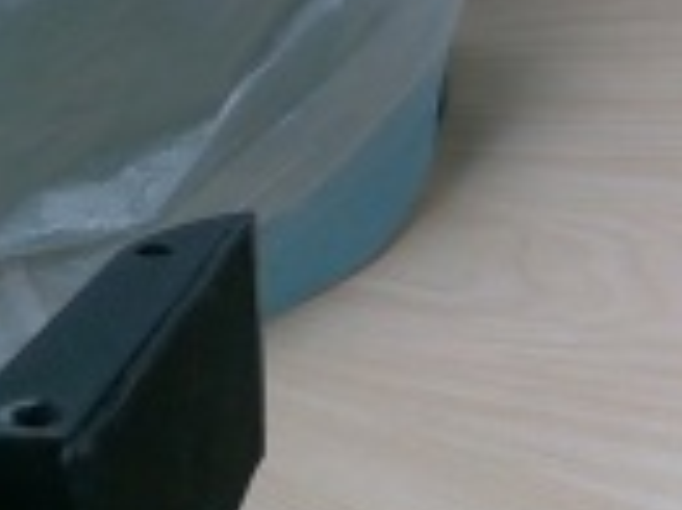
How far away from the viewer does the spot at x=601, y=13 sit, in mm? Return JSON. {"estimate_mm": 412}
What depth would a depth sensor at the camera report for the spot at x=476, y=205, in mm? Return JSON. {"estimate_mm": 342}
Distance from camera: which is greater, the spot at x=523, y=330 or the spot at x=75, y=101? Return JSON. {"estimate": "spot at x=75, y=101"}
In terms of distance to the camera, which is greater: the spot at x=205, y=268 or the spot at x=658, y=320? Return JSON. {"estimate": "spot at x=658, y=320"}
